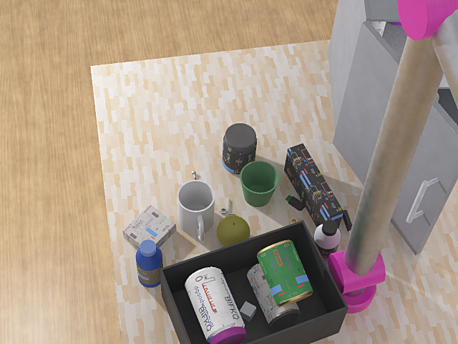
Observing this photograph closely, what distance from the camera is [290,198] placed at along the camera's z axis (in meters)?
1.763

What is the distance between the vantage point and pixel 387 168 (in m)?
1.253

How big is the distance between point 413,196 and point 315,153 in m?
0.300

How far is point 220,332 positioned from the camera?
1.470m

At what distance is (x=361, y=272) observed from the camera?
1526mm

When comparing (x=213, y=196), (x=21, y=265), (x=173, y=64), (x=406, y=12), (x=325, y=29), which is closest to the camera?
(x=406, y=12)

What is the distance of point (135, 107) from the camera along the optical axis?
189.7cm

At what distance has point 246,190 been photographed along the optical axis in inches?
67.17

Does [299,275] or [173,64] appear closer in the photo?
[299,275]

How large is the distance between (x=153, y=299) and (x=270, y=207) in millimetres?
326

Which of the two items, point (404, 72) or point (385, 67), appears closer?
point (404, 72)

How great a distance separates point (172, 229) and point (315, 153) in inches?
15.04

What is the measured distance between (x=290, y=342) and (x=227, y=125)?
22.02 inches

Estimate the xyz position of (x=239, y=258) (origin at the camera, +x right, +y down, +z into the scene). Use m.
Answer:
(0.021, 0.172, 1.628)

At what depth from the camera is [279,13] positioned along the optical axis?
3190 millimetres

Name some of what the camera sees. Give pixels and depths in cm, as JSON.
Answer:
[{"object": "bottle", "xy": [327, 239], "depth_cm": 161.8}, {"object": "plug", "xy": [295, 203], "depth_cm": 175.8}]

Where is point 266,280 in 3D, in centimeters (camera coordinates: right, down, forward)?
(7.3, 21.2, 159.1)

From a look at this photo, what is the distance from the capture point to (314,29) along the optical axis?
10.331 ft
